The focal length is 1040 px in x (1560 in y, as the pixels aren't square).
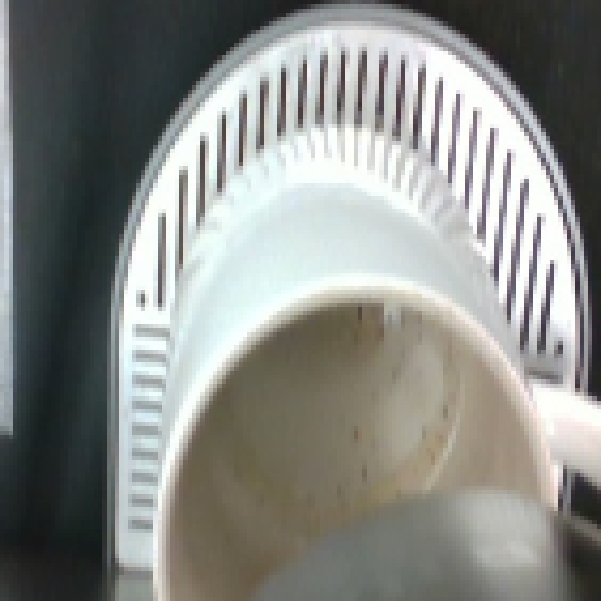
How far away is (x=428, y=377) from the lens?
0.324 meters

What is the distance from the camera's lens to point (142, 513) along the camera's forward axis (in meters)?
0.340

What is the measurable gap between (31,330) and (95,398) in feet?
0.085

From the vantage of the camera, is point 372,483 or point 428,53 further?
point 372,483

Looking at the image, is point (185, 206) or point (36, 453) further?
point (36, 453)

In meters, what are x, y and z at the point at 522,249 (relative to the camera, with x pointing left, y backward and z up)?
(-0.067, -0.322, 0.010)

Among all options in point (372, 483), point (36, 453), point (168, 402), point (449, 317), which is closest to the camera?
point (449, 317)

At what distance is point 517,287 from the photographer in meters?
0.325

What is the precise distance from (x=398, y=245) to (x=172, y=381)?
6.4 cm

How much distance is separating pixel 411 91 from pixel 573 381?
82 millimetres

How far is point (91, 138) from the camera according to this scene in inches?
13.14

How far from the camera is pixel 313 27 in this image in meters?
0.306

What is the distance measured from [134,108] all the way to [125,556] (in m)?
0.098

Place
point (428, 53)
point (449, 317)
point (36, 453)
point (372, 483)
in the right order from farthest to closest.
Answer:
point (36, 453) > point (372, 483) > point (428, 53) > point (449, 317)

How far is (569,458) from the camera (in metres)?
0.310

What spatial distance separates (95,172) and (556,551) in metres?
0.230

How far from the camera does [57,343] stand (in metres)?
0.348

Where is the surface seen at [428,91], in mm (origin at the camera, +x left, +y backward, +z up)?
(-37, -310, 41)

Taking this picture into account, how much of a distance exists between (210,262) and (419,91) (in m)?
0.071

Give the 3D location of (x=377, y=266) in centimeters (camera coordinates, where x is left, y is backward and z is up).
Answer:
(-1.7, -23.8, 0.5)

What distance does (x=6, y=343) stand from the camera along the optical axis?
34.8cm

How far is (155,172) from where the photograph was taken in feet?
1.029

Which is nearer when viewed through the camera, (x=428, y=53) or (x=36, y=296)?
(x=428, y=53)
